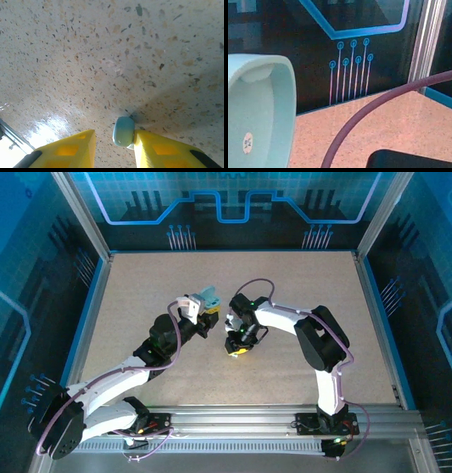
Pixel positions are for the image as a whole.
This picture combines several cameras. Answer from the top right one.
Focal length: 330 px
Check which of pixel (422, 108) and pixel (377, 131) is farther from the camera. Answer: Pixel (422, 108)
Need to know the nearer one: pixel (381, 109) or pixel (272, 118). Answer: Pixel (272, 118)
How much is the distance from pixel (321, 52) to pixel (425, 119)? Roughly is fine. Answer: 26 centimeters
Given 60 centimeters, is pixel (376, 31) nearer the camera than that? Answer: Nope
